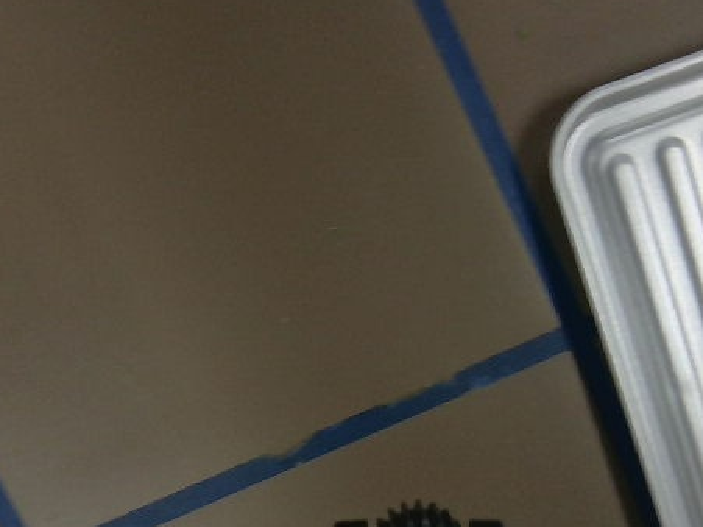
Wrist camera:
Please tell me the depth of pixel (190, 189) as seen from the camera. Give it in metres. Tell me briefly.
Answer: 0.281 m or so.
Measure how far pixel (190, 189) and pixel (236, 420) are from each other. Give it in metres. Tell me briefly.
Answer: Around 0.093 m.
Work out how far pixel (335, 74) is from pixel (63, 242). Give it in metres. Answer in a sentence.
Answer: It comes to 0.123 m.
